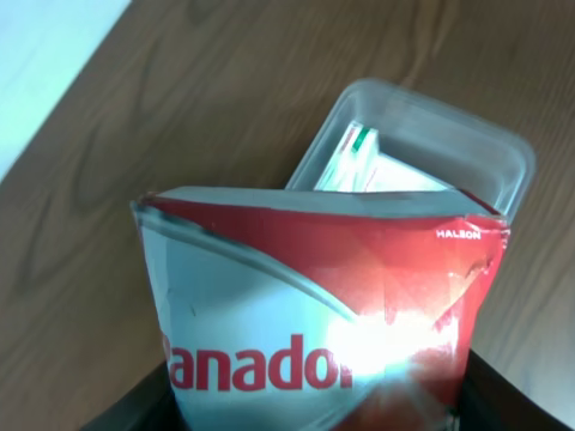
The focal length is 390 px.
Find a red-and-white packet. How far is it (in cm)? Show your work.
Position in the image: (321, 287)
Edges: (157, 309), (477, 309)
Size in pixels = 477 − 157 = 320 px
Physical size ≈ 5.9 cm
Depth = focal length × physical size / size in pixels = 390 × 5.9 / 320 = 7.2 cm
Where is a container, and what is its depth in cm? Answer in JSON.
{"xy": [435, 137], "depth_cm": 28.1}
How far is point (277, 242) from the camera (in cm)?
6.6
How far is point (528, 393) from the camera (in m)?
0.288
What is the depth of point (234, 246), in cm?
6.5
